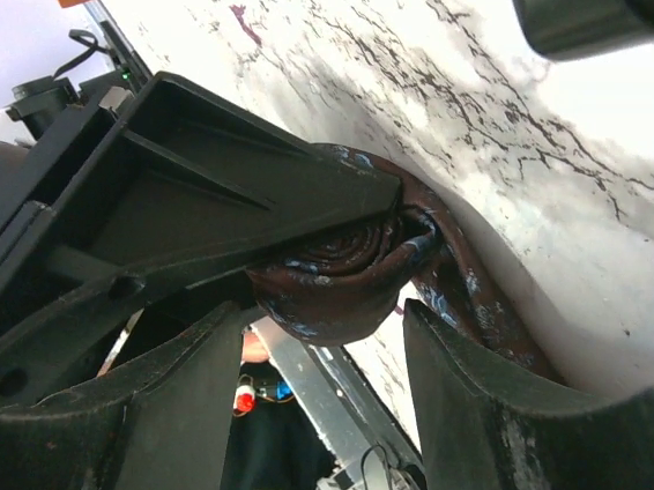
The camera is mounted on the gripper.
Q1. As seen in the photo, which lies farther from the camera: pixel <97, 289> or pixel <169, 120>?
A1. pixel <169, 120>

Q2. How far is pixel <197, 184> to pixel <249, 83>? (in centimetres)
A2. 12.0 centimeters

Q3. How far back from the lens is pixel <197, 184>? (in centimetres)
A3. 13.6 centimeters

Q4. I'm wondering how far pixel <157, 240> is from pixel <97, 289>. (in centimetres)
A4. 2.3 centimeters

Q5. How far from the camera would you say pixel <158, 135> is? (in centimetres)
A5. 14.2 centimeters

